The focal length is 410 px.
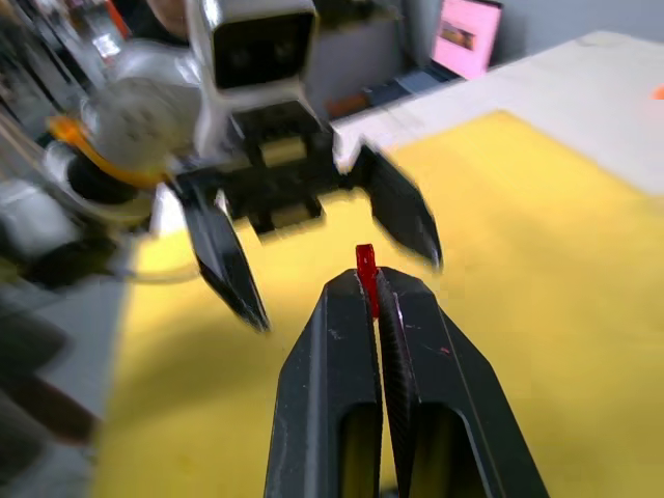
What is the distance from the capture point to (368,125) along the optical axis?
2.077 ft

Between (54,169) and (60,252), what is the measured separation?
0.189 feet

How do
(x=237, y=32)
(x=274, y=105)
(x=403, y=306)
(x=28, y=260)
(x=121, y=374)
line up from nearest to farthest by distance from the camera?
(x=403, y=306)
(x=237, y=32)
(x=274, y=105)
(x=28, y=260)
(x=121, y=374)

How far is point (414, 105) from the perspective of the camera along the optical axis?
0.65 m

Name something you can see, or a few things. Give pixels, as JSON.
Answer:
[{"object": "small red blade fuse", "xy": [364, 269]}]

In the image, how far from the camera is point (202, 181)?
0.17 m

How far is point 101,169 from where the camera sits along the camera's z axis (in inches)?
10.00

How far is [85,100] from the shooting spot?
23.4 cm

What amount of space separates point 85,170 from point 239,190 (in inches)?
5.67

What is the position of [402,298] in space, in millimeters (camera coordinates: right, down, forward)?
(13, 10, 77)

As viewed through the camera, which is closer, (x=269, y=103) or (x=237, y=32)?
(x=237, y=32)

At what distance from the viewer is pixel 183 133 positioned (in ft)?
0.79

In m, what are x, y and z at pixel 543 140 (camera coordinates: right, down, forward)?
(0.244, -0.119, 0.462)

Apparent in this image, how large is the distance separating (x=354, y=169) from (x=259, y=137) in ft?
0.16

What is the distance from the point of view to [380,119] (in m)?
0.64

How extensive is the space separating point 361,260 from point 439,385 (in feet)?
0.17

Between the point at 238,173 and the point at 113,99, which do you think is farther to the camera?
the point at 113,99

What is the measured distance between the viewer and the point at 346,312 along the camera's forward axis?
73 millimetres
